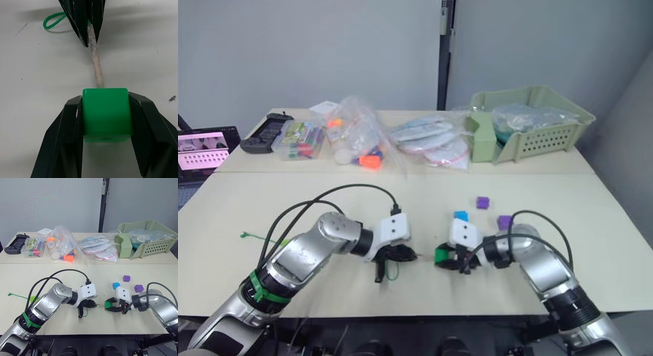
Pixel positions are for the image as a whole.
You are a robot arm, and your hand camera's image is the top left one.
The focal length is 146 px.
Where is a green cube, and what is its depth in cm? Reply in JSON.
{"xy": [106, 113], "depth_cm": 7.9}
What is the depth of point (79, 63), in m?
0.127
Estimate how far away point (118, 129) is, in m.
0.076
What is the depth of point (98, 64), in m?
0.107
